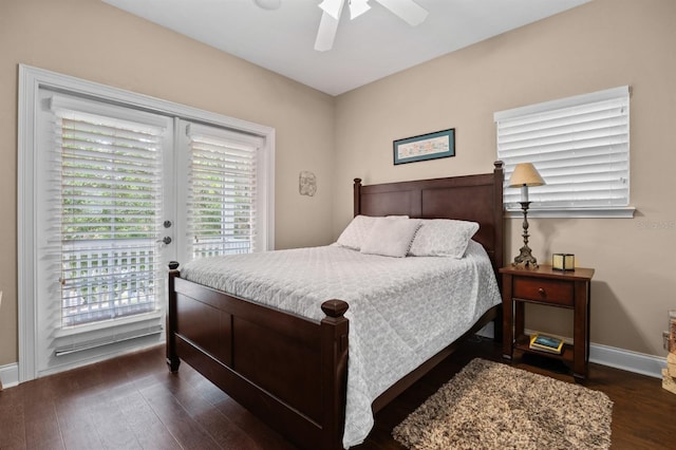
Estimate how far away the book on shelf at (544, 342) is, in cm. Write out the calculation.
Edges: (529, 339), (563, 347)
Real size ~ 24.8 cm
Apparent size = sqrt((563 - 529)**2 + (347 - 339)**2) = 35 px
Focal length ~ 320 px
Distance = focal length * real size / apparent size = 320 * 24.8 / 35 = 226.7 cm
